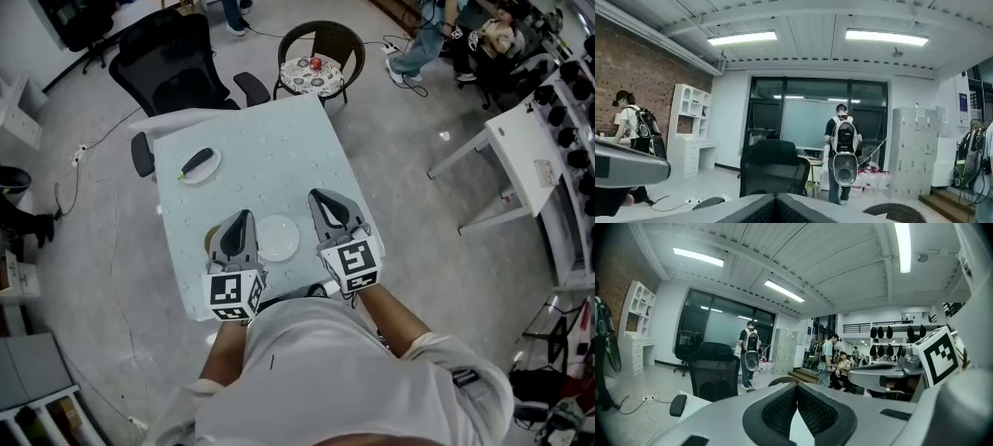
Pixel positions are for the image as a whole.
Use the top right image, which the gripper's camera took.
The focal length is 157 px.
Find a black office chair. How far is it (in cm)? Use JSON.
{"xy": [775, 168], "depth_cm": 108.8}
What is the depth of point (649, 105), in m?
2.532
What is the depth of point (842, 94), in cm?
368.7
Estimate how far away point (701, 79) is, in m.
3.867
